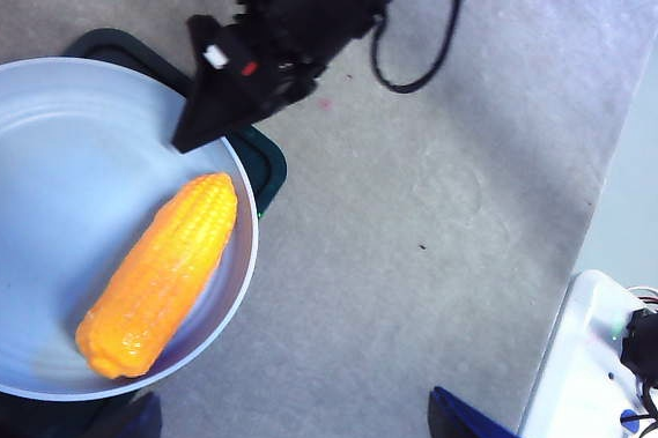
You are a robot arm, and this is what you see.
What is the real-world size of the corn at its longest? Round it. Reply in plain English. Looks like 0.14 m.
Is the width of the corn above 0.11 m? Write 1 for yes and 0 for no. 0
